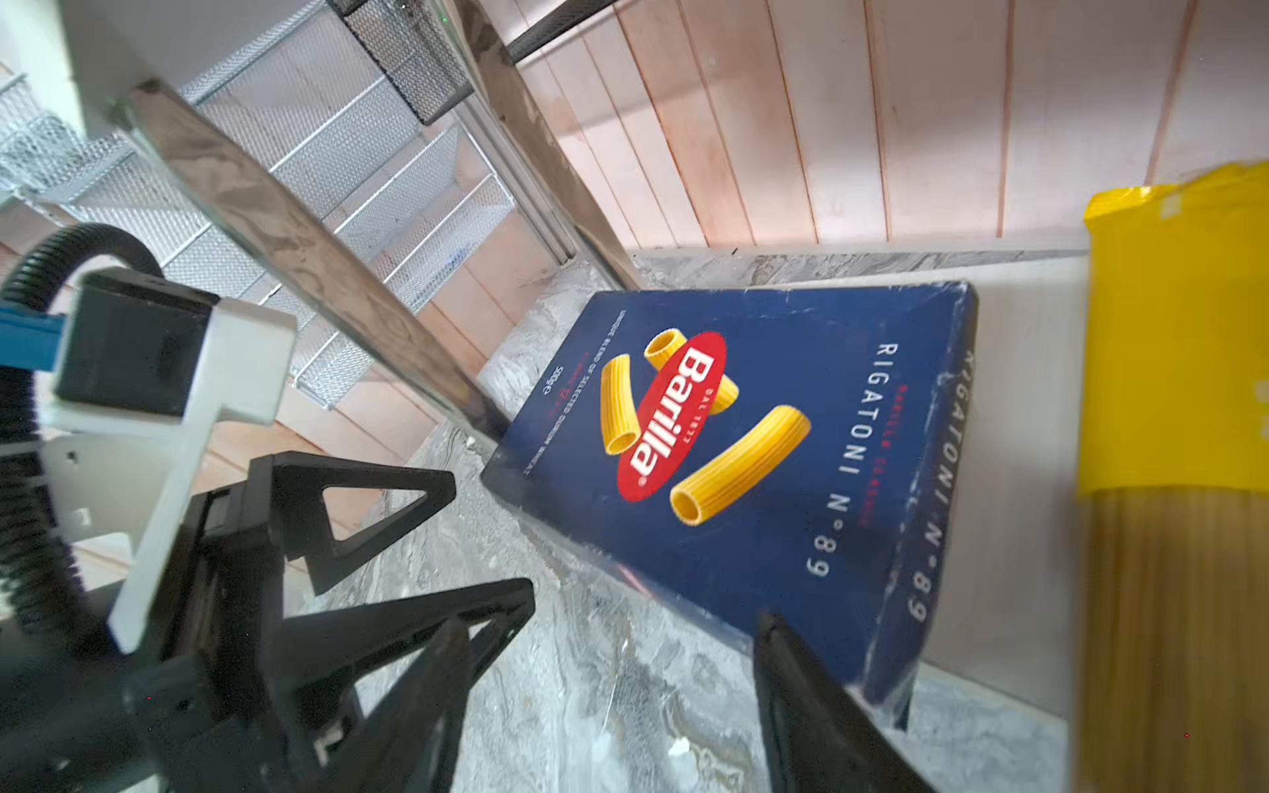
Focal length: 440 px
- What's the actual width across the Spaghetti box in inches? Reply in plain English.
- roughly 5.6 inches
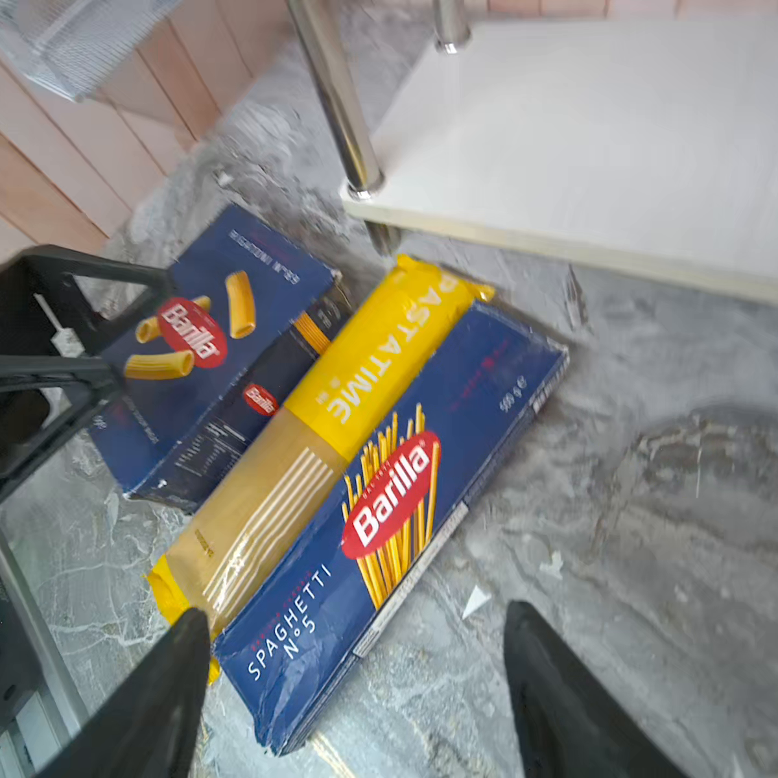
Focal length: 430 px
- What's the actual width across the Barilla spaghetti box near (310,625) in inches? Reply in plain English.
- roughly 2.7 inches
